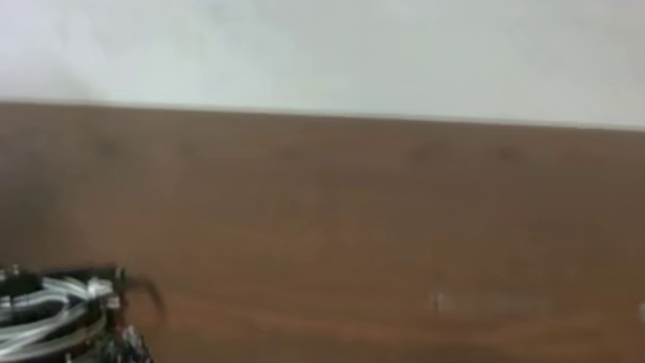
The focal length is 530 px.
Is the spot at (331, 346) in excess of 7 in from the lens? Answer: yes
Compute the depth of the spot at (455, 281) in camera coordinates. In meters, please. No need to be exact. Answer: 0.36 m
